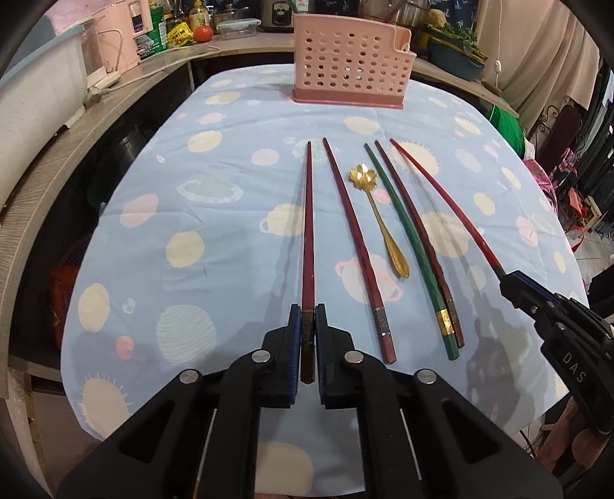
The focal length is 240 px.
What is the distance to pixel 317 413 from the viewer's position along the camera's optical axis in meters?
0.12

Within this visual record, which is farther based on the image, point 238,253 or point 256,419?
point 238,253

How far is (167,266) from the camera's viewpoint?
16.5 cm

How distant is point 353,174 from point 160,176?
8.19 inches

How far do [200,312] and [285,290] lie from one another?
64 mm

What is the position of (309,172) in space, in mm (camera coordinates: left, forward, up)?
(-2, 221, 75)

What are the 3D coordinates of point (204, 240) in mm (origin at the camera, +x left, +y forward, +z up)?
(84, 179, 7)

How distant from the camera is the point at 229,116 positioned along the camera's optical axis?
11.08 inches

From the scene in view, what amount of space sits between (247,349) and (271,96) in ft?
1.18

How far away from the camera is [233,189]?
0.21 m

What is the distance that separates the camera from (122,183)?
0.21 m

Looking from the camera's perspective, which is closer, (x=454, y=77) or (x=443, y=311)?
(x=443, y=311)

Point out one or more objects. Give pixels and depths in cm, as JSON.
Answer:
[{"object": "dark red chopstick", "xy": [308, 230], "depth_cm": 18.2}, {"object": "maroon chopstick", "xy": [425, 237], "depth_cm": 18.9}, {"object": "blue tablecloth", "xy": [230, 238], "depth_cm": 18.1}, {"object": "pink basket", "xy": [351, 58], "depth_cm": 24.7}, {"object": "gold spoon", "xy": [378, 215], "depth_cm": 20.1}]

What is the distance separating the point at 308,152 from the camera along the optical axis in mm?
239

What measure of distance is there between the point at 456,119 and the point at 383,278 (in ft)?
1.29

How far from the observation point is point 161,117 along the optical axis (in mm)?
488

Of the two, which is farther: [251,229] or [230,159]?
[230,159]

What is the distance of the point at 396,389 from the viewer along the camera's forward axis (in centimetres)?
6.1
